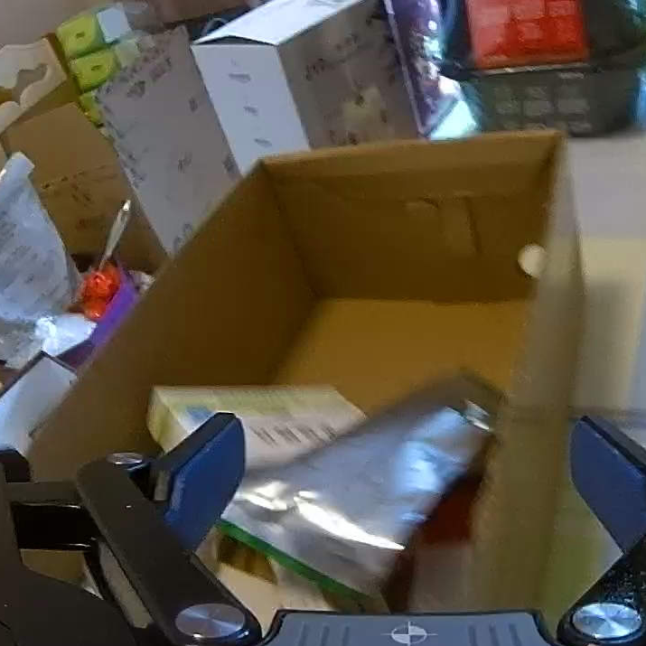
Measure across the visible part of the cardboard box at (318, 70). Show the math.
Actual size ≈ 17.9 cm
Endpoints: (209, 95), (398, 52)
Apparent size = sqrt((398 - 209)^2 + (95 - 52)^2) = 194 px
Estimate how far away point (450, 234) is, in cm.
44.5
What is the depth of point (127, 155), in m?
1.132
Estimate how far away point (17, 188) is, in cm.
101.8
